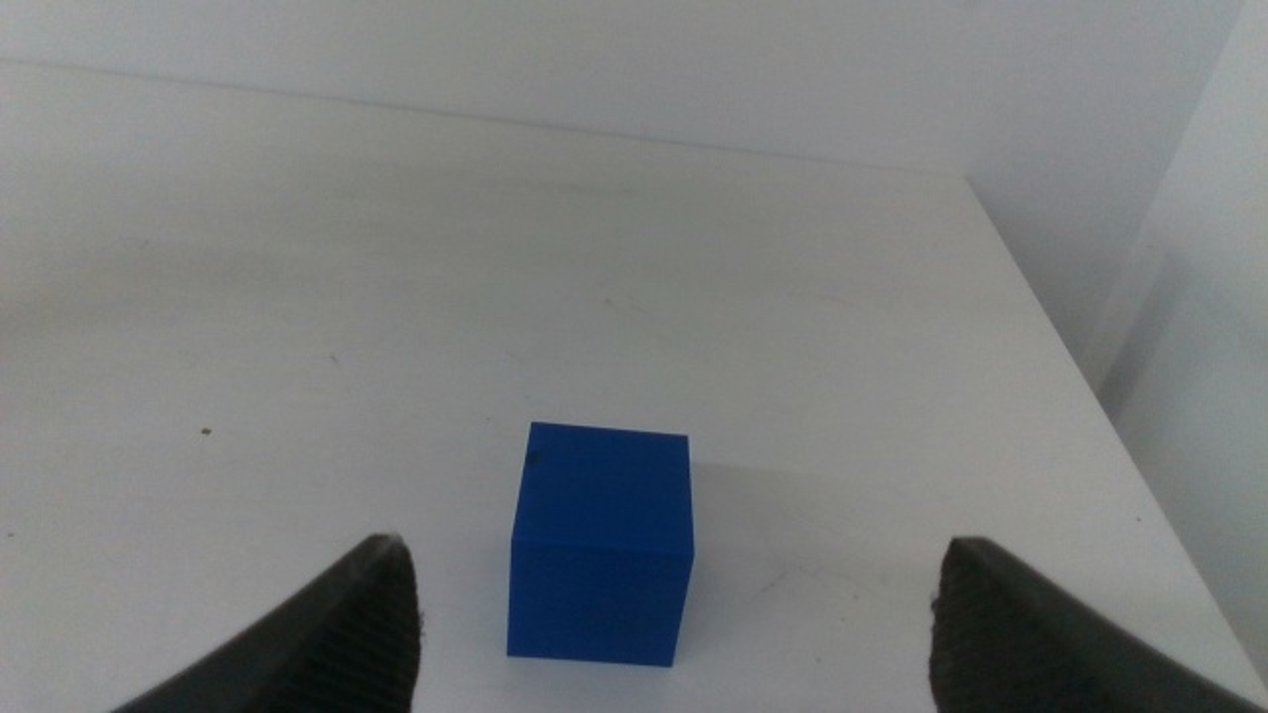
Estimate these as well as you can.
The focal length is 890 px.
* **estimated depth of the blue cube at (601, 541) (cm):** 23.9
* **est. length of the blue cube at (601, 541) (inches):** 2.7
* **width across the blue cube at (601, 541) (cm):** 4.7
